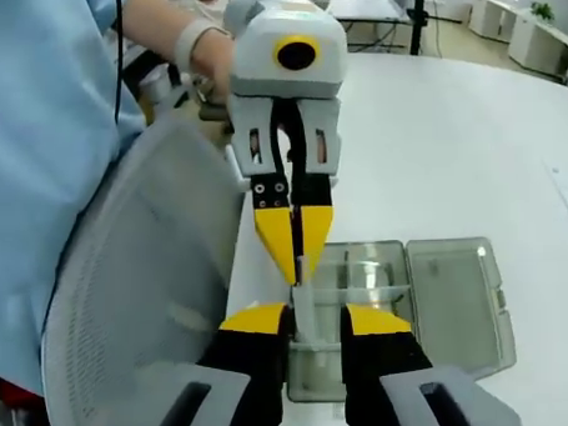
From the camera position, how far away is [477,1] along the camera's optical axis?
7.587 feet

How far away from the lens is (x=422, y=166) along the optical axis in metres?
0.37

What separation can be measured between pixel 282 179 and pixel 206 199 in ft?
0.70

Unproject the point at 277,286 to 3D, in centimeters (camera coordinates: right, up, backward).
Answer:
(-0.8, -8.5, -29.7)

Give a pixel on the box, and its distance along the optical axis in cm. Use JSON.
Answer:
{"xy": [377, 271], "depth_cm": 28.6}

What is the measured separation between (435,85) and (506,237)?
1.383ft

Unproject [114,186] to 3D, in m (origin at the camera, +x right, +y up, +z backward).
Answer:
(-0.179, 0.023, -0.236)

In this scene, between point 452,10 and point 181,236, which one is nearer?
point 181,236

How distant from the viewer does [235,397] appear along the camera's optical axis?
0.06 metres

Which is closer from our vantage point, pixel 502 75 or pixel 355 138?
pixel 355 138

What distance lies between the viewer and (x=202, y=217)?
1.120 feet

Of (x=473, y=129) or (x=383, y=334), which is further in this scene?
(x=473, y=129)

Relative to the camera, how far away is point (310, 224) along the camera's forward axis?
157mm

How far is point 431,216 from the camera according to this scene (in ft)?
1.03

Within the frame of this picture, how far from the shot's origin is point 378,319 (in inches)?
3.60

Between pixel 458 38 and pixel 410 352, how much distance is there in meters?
4.28

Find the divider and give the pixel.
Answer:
(305, 314)

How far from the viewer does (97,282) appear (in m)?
0.21

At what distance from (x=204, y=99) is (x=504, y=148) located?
126.6cm
